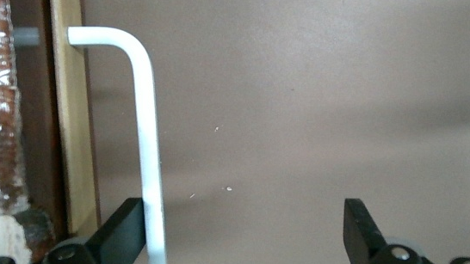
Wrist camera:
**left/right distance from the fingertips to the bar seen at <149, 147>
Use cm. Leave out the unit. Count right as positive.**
-3.6

